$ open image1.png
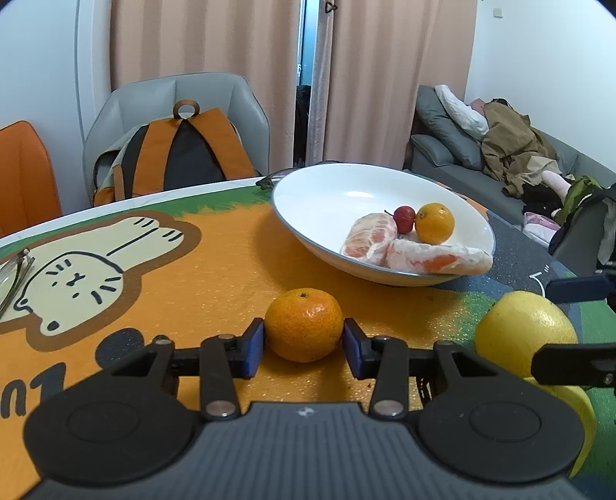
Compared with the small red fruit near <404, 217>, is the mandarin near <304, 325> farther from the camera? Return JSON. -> {"value": false}
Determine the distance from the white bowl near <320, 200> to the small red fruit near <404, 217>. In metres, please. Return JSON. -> {"value_m": 0.085}
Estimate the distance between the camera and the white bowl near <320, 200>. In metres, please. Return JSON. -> {"value_m": 0.283}
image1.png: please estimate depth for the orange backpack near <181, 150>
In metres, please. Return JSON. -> {"value_m": 0.527}
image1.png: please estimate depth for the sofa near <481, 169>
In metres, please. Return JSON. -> {"value_m": 1.622}
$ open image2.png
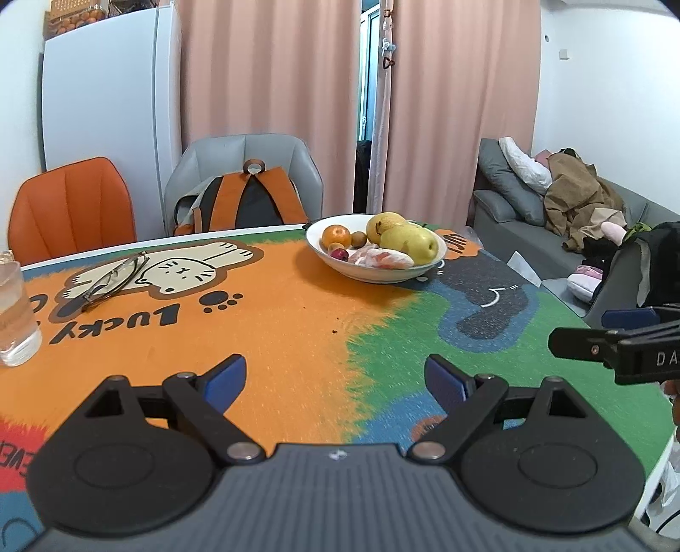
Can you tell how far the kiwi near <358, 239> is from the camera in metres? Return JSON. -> {"value_m": 0.484}
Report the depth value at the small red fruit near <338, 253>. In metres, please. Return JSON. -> {"value_m": 0.412}
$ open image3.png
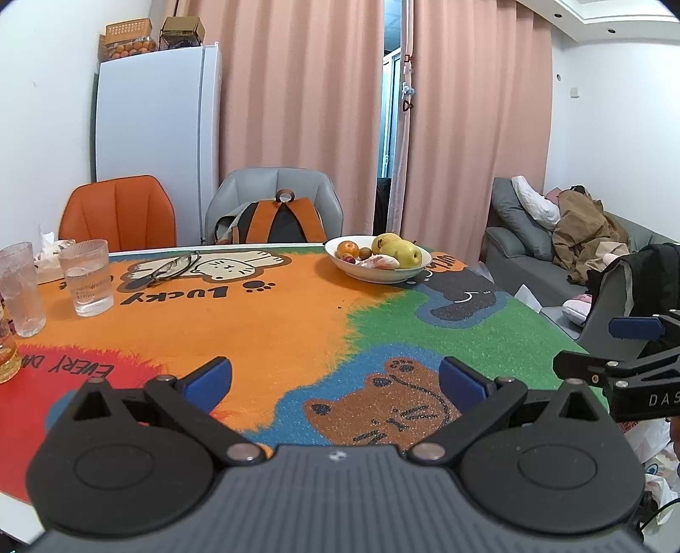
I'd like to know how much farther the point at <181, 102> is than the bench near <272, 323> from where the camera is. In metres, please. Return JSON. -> {"value_m": 0.590}
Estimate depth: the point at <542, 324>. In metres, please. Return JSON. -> {"value_m": 0.435}
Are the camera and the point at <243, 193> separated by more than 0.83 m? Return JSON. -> {"value": true}
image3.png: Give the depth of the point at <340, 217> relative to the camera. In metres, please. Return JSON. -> {"value_m": 1.046}
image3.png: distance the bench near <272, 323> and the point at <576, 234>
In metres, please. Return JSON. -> {"value_m": 2.162}
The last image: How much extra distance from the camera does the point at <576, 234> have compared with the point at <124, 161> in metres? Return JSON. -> {"value_m": 0.666}
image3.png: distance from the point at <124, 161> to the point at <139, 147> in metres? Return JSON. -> {"value_m": 0.084}
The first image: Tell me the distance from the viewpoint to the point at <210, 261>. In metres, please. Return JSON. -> {"value_m": 0.224}
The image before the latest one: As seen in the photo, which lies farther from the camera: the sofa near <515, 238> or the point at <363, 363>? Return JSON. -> {"value": "sofa near <515, 238>"}
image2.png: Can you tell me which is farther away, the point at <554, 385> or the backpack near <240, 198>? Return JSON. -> {"value": "backpack near <240, 198>"}
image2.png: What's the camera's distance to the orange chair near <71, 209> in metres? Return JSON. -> {"value_m": 0.758}
